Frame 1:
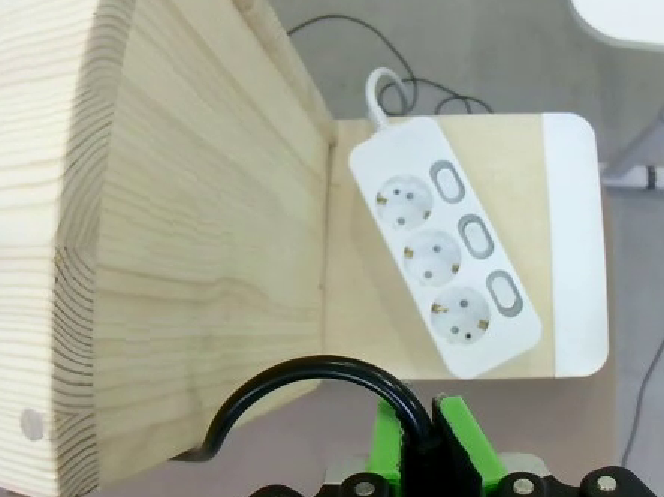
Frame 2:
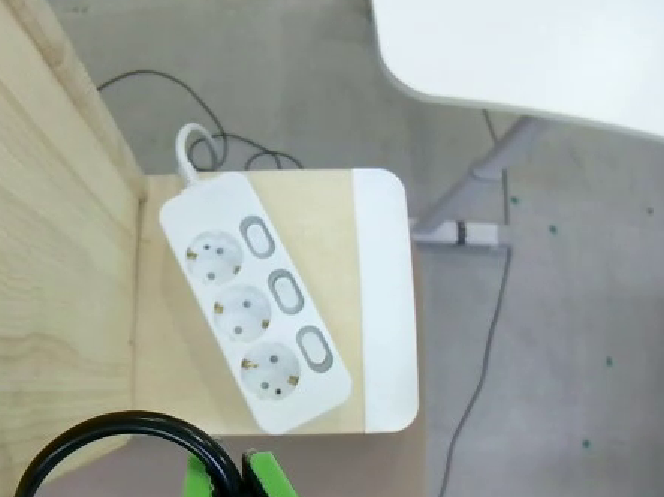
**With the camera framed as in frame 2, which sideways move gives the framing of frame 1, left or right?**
left

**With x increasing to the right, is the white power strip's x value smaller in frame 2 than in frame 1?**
yes

